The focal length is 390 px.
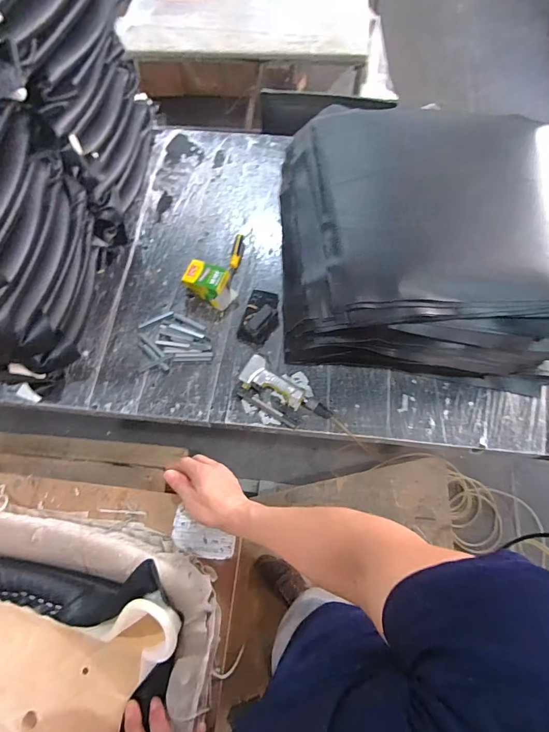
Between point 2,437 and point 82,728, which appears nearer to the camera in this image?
point 82,728

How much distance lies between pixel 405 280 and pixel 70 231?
847 millimetres

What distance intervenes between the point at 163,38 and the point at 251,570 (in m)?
2.330

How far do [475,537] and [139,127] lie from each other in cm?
194.5

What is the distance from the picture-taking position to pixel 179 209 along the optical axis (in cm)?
126.0

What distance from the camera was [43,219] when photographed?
34.95 inches

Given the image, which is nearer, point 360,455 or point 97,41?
point 97,41

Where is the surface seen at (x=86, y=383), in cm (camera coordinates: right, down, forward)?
(-50.7, 4.7, 104.7)

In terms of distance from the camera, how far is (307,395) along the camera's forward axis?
3.271 ft

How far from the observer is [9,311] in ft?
2.640

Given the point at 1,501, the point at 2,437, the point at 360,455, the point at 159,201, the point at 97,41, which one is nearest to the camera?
the point at 1,501

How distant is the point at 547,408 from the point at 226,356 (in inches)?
32.81

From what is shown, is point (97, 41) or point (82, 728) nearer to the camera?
point (82, 728)

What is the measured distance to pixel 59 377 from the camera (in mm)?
1041

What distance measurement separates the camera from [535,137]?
3.099 feet

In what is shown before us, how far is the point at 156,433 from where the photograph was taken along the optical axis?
1757mm

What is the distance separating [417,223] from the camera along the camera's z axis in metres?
0.816

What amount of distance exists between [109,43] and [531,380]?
144.0cm

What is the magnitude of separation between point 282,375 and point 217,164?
2.634 ft

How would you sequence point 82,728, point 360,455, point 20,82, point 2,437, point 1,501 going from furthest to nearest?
point 2,437 → point 360,455 → point 20,82 → point 1,501 → point 82,728

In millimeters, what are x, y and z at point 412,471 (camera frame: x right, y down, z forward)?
(515, 395, 1445)

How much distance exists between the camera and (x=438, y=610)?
0.236 metres

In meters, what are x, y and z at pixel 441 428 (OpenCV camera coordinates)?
(0.416, 0.157, 0.964)
